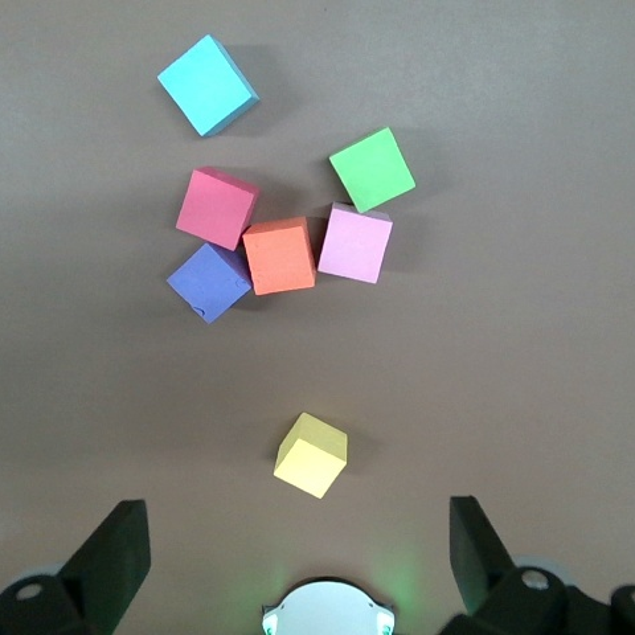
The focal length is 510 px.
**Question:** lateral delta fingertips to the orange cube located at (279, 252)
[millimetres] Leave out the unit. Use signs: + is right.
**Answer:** -38

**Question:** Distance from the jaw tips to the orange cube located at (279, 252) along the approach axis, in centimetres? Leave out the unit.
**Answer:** 34.4

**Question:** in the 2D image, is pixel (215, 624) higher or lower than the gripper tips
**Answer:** Lower.

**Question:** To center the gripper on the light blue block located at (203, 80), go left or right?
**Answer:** left

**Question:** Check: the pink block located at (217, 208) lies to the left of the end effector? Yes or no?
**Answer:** Yes.

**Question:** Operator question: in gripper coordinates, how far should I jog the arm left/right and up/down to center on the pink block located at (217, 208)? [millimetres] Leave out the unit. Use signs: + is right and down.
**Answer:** (-95, -127)

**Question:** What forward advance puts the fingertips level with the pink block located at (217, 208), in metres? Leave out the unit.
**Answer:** 0.335

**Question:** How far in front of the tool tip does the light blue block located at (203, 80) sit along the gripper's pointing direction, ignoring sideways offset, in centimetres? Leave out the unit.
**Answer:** 31.3

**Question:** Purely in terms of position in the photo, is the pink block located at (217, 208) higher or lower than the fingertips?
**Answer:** Higher.

